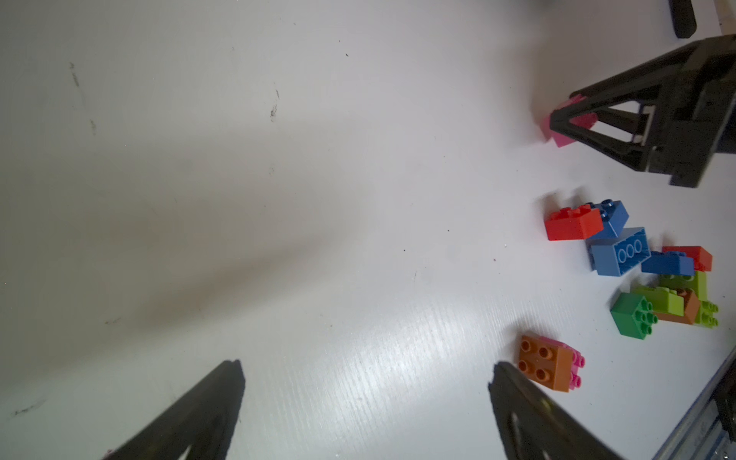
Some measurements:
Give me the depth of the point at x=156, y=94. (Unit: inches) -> Approximately 5.8 inches
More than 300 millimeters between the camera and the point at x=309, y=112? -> No
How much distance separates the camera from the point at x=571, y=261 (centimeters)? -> Approximately 26.4 centimeters
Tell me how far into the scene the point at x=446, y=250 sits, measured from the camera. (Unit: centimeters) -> Approximately 20.9 centimeters
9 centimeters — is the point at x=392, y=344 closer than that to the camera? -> No
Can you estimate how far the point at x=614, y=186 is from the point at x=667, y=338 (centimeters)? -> Approximately 19.5 centimeters
